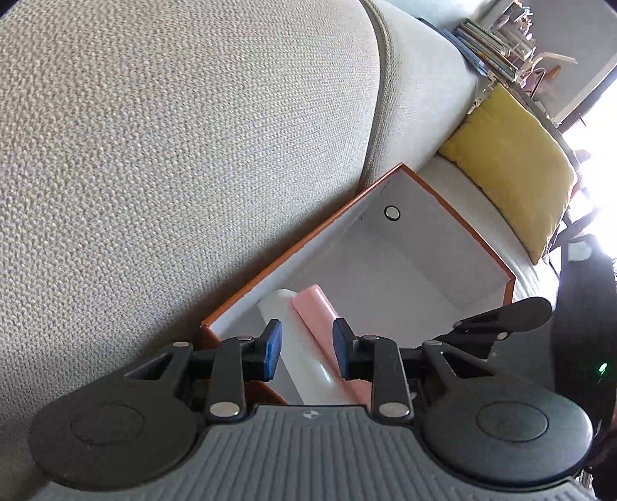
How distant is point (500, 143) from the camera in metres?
0.57

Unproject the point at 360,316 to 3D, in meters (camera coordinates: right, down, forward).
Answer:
(0.062, 0.057, 0.316)

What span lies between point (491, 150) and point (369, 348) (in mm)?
733

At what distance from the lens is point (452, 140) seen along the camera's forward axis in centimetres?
61.0

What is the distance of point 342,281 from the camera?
33.2 cm

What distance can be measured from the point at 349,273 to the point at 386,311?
0.210ft

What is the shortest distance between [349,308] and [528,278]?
1.737 ft

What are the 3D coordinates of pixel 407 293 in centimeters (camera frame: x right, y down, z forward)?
(13.3, 3.6, 35.9)

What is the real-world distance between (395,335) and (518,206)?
56.1 centimetres

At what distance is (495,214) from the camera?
608 mm

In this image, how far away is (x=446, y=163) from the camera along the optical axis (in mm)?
636

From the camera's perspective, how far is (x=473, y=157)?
1.958 ft

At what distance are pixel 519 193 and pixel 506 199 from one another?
0.151 feet

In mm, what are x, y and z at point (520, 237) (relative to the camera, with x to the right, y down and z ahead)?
(561, -74, 596)

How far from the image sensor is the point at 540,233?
1.869ft

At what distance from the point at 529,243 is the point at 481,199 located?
0.19 meters

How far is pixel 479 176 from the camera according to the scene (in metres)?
0.60

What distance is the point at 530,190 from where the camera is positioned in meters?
0.56
